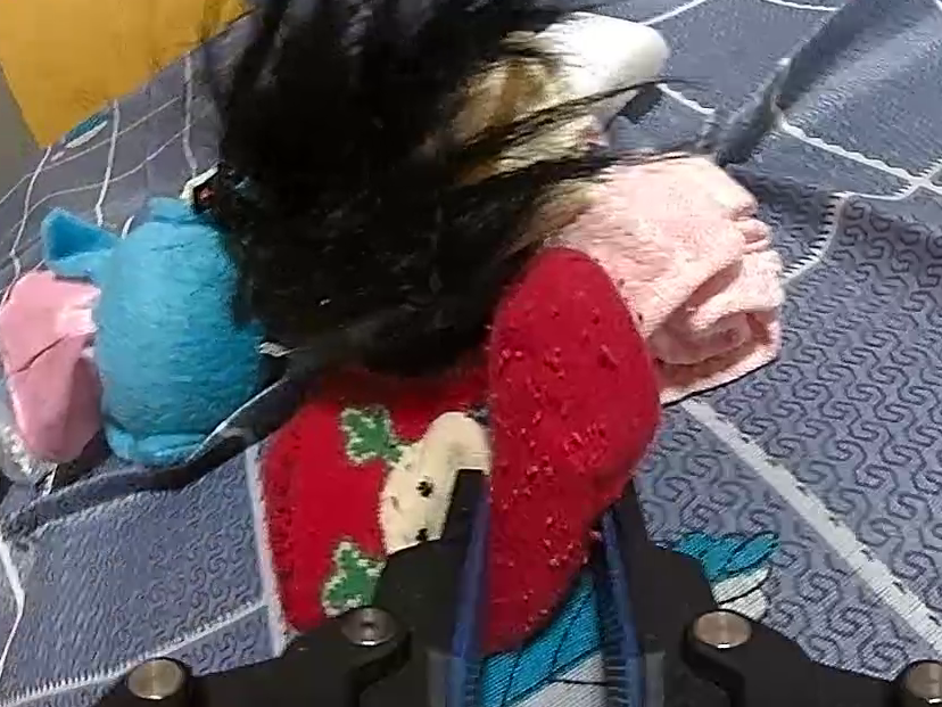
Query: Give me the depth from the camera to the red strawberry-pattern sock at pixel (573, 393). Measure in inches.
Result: 4 in.
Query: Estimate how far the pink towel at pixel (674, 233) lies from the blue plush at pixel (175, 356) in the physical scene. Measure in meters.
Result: 0.14 m.
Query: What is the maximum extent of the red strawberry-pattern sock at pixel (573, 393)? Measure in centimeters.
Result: 5 cm.
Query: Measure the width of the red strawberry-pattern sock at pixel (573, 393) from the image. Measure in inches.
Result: 1 in.
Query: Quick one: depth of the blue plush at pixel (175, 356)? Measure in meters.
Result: 0.18 m.
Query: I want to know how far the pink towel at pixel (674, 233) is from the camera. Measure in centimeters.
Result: 14 cm.
